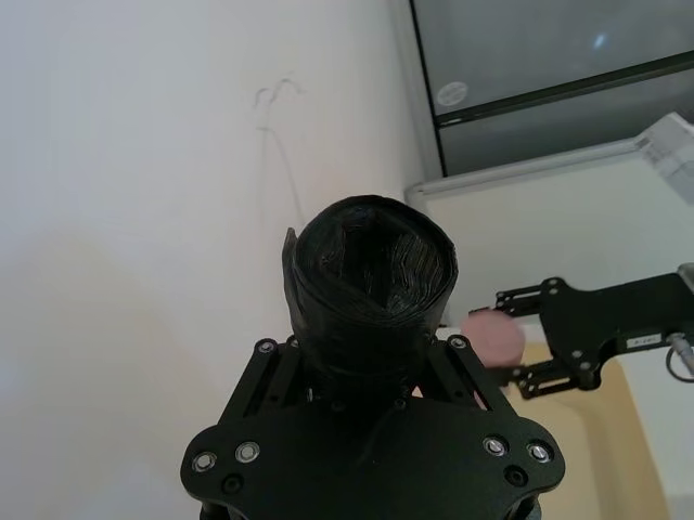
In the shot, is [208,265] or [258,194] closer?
[208,265]

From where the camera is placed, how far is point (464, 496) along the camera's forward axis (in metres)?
0.095

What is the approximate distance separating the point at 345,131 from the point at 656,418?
61.1 cm

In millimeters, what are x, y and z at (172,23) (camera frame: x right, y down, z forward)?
(-100, -138, 245)

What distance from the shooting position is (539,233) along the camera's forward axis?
841 mm

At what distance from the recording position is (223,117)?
0.946 feet

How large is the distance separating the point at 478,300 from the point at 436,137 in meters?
0.741

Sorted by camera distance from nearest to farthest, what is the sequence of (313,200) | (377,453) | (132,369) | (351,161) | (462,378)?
(377,453), (462,378), (132,369), (313,200), (351,161)

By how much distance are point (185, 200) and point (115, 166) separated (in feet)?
0.162

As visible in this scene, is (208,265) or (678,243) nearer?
(208,265)

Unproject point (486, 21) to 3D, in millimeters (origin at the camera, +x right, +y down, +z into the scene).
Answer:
(398, -681, 1198)

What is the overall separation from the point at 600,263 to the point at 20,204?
34.81 inches

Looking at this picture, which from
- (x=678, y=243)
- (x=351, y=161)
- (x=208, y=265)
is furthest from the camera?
(x=678, y=243)

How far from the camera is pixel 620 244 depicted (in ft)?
2.625

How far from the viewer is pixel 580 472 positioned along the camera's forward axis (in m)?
0.436

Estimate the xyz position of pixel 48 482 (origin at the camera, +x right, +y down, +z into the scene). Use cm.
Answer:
(-11.5, 8.6, 16.3)

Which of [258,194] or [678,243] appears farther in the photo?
[678,243]

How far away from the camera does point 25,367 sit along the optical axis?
0.159m

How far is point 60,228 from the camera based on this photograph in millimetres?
177

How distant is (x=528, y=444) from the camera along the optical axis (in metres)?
0.108

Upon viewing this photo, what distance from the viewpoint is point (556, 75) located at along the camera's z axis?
1.253 metres

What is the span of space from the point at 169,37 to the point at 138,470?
23.2 centimetres

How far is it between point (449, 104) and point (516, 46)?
245 mm
